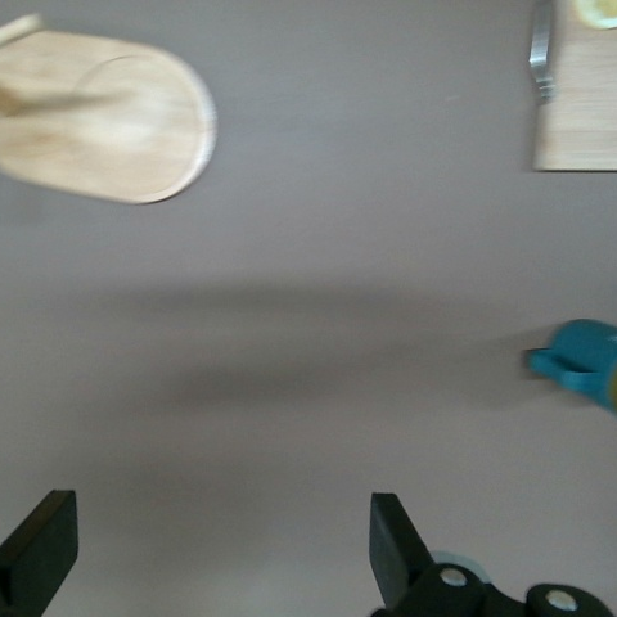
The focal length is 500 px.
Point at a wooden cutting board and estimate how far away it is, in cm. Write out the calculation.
Location: (603, 122)
Edge pixels: (599, 168), (602, 31)
Size in pixels = √((602 - 599)² + (168 - 31)²) = 137 px
Real size ≈ 11.9 cm
Depth = focal length · real size / size in pixels = 500 · 11.9 / 137 = 43.4 cm
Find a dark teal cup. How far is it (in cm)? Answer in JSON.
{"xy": [600, 360], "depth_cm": 45.0}
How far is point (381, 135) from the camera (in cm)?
47.0
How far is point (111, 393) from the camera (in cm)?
51.8
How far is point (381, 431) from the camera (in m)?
0.541
